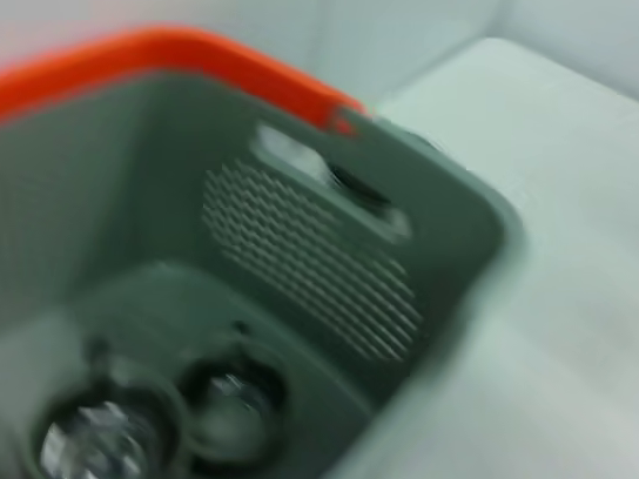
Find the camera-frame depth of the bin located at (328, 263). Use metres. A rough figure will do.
0.45
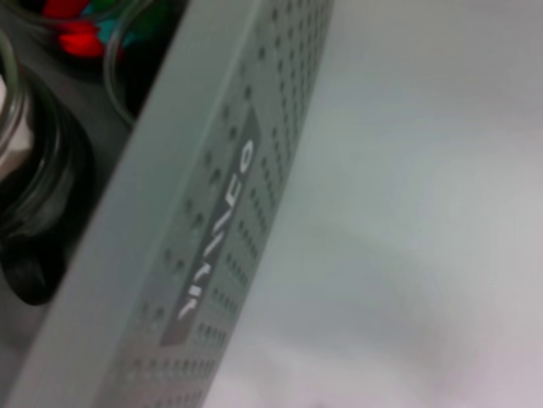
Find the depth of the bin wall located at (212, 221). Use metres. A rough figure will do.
0.12
